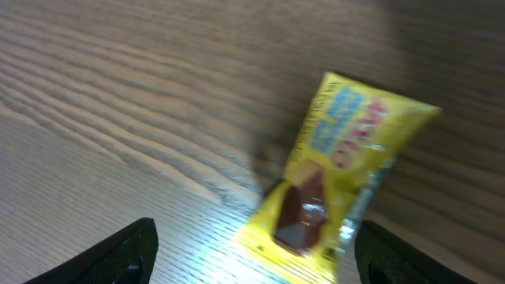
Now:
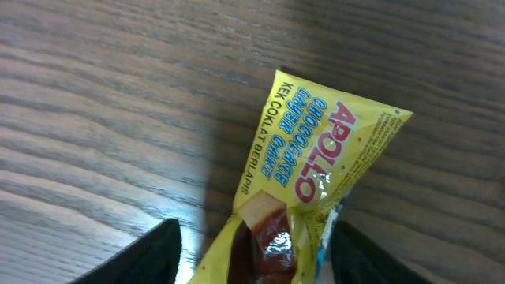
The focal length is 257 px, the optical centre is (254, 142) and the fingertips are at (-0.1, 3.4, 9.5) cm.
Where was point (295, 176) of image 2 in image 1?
[334, 148]
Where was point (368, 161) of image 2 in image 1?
[394, 143]
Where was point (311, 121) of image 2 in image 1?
[350, 110]
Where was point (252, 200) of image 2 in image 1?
[299, 165]
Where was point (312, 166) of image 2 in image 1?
[347, 141]
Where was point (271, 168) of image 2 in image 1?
[315, 142]
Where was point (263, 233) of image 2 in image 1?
[304, 190]
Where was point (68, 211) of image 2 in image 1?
[167, 165]
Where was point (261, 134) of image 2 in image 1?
[309, 118]
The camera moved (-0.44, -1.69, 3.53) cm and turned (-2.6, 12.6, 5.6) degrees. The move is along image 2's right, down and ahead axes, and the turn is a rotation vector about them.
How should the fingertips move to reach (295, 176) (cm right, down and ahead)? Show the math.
In image 1: (334, 148)
Lens distortion: small
Without the rotation = (334, 148) rotated by (2.6, -12.6, -5.6) degrees = (275, 131)
Parallax in y = 131 - 176 = -45 px
Pixels from centre = 131 - 142 = -11 px
Depth = (focal length * move down - pixels from centre * move ahead) / parallax = (257 * (-1.69) - (-11) * 3.53) / (-45) = (-434.33 - (-38.83)) / (-45) = -395.5 / (-45) = 8.8 cm
Right of the camera = (x - centre x) * depth / focal length = (295 - 254) * 8.8 / 257 = 1.4 cm
Down from the camera = (y - centre y) * depth / focal length = (176 - 142) * 8.8 / 257 = 1.2 cm
From the fingertips = (right, down, depth) - fingertips = (1.4, 1.2, 8.8) - (-0.1, 3.4, 9.5) = (1.5, -2.2, -0.7) cm
Would the fingertips close on that exact spot? no
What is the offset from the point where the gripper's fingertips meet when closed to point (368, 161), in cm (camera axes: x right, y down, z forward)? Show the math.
In image 1: (394, 143)
Lens distortion: small
Without the rotation = (394, 143) rotated by (2.6, -12.6, -5.6) degrees = (327, 122)
Parallax in x = 327 - 368 = -41 px
Pixels from centre = 327 - 254 = 73 px
Depth = (focal length * move right - pixels from centre * move ahead) / parallax = (257 * (-0.44) - 73 * 3.53) / (-41) = (-113.08 - 257.69) / (-41) = -370.77 / (-41) = 9.0 cm
Right of the camera = (x - centre x) * depth / focal length = (368 - 254) * 9.0 / 257 = 4.0 cm
Down from the camera = (y - centre y) * depth / focal length = (161 - 142) * 9.0 / 257 = 0.7 cm
From the fingertips = (right, down, depth) - fingertips = (4.0, 0.7, 9.0) - (-0.1, 3.4, 9.5) = (4.1, -2.7, -0.5) cm
Would the fingertips close on that exact spot? no
